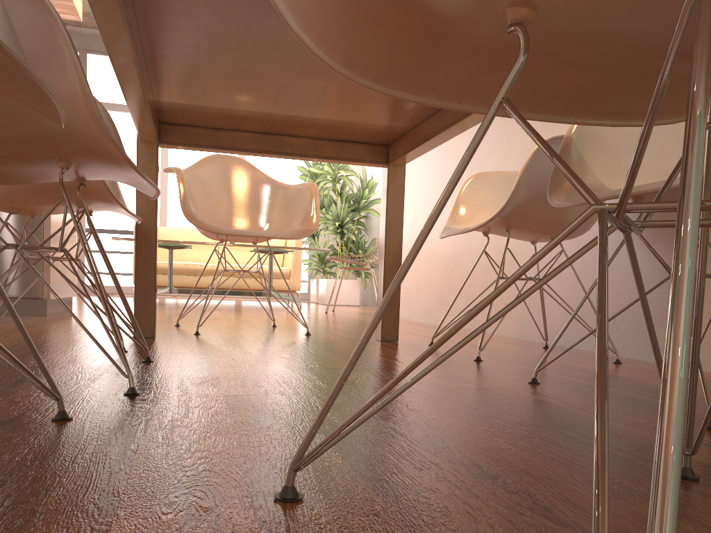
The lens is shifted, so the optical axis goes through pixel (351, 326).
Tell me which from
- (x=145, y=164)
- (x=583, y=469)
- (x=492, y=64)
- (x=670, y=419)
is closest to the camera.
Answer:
(x=670, y=419)

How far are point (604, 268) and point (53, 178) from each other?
1.29 m

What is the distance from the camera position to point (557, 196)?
1.45 m

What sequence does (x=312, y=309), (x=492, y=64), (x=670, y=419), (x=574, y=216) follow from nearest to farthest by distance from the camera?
(x=670, y=419) < (x=492, y=64) < (x=574, y=216) < (x=312, y=309)

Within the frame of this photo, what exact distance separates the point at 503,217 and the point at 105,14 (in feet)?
4.18

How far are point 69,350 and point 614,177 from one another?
1545mm

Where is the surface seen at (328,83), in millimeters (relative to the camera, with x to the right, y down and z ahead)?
(-64, -683, 1726)

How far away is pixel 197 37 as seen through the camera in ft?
4.72

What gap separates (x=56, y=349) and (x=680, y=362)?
186 cm

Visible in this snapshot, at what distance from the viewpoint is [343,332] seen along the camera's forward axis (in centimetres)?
290

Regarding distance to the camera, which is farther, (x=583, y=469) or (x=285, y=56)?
(x=285, y=56)

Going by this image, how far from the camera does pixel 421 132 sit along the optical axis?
6.83ft

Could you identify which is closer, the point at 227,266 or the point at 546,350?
the point at 546,350

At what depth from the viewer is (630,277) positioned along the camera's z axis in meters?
2.19

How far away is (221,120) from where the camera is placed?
2158mm

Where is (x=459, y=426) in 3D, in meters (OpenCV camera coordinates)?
(0.17, 0.16, 0.97)

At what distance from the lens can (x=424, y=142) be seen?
2056 mm

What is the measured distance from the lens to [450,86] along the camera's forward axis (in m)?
0.62

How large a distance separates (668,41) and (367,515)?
49 cm

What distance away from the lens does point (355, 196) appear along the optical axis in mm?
7078

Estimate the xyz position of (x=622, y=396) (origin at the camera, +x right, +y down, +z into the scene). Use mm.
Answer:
(588, 153, 1328)

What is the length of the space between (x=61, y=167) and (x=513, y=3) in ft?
3.32
